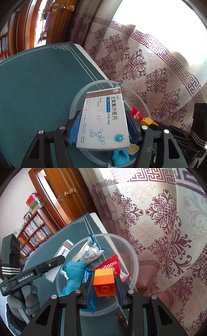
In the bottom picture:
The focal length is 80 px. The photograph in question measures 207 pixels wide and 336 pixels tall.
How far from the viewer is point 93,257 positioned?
0.671 ft

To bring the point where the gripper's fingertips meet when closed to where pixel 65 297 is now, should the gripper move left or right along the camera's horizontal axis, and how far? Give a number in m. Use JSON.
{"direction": "left", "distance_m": 0.042}

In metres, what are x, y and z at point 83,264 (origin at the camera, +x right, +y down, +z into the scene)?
(-0.044, 0.020, 0.170)

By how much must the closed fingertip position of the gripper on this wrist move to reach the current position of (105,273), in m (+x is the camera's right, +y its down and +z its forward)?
(0.002, -0.011, -0.014)

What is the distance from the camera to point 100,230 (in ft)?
1.039

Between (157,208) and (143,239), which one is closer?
(157,208)

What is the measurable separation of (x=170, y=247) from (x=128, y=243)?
0.356 feet

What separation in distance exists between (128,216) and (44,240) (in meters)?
1.604

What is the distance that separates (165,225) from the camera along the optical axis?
18.0 centimetres

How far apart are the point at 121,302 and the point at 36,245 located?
1.915 metres

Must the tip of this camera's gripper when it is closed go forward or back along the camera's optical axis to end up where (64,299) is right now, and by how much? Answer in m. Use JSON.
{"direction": "back", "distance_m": 0.062}

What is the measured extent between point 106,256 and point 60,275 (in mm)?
150

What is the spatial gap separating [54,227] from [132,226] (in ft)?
4.509

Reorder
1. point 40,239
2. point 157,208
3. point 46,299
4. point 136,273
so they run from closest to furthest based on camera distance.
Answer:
point 136,273, point 157,208, point 46,299, point 40,239

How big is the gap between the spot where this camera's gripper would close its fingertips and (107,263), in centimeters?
3.9

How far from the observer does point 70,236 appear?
0.382m

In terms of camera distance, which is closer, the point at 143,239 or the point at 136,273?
the point at 136,273

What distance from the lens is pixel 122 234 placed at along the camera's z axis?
631mm

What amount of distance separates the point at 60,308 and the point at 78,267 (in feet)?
0.347

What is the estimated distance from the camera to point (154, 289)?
186 mm

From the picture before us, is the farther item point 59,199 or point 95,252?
point 59,199

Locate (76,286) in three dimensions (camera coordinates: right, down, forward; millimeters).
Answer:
(-57, 64, 154)

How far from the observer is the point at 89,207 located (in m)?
0.748

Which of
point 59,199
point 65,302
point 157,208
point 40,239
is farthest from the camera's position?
point 40,239

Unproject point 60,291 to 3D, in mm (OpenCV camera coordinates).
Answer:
(-114, 95, 174)

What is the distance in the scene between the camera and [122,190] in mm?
160

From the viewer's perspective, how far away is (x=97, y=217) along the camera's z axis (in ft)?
1.371
